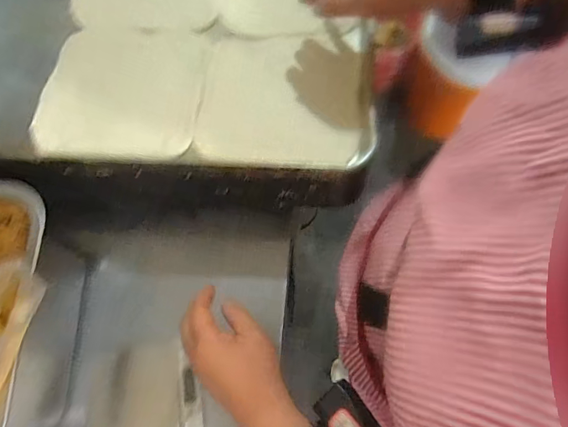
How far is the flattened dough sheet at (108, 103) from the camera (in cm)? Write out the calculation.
Opposite edges: (40, 95), (201, 95)
Physical span ~ 18.9 cm
Span in the image = 201 - 40 = 161 px
Focal length ~ 430 px
Depth = focal length * physical span / span in the image = 430 * 18.9 / 161 = 50.5 cm
